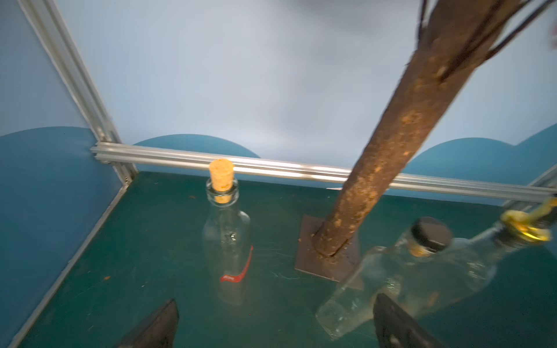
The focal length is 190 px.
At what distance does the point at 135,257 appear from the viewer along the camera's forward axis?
383mm

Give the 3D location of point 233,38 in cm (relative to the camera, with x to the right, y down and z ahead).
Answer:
(-7.6, -25.6, 35.4)

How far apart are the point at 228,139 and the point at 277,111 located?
5.57 inches

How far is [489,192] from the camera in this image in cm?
52.9

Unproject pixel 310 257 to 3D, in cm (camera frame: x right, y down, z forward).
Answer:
(7.7, 13.9, 42.1)

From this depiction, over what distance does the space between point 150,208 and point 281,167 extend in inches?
12.68

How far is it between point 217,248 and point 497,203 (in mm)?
832

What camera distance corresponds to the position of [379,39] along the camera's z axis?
35.1cm

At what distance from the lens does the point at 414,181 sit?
517mm

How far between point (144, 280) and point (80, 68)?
407 mm

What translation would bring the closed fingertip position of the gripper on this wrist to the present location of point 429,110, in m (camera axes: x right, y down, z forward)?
(0.153, -0.123, 0.098)

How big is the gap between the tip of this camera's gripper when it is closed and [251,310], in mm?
295

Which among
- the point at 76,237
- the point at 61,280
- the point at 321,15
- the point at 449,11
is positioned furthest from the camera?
the point at 76,237

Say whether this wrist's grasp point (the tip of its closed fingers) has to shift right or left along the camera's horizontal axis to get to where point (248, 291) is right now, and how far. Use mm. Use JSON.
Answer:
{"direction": "left", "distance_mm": 49}

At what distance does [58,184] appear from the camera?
0.380 metres

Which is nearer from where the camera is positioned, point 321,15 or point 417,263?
point 417,263

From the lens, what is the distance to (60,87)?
0.376m

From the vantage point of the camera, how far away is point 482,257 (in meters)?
0.221

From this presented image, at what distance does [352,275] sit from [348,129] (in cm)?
34.4

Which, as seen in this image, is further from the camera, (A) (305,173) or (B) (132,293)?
(A) (305,173)

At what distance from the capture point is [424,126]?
0.670 ft

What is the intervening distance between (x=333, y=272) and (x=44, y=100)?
62.1cm

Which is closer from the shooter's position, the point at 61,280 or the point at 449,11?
the point at 449,11

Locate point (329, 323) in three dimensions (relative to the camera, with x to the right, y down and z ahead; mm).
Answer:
(88, 200, 311)

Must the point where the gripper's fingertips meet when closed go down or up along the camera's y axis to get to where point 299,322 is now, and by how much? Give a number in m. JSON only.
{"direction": "down", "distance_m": 0.168}

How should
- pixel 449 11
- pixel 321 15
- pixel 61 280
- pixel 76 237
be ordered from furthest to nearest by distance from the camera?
1. pixel 76 237
2. pixel 61 280
3. pixel 321 15
4. pixel 449 11

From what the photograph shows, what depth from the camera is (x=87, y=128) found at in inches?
17.11
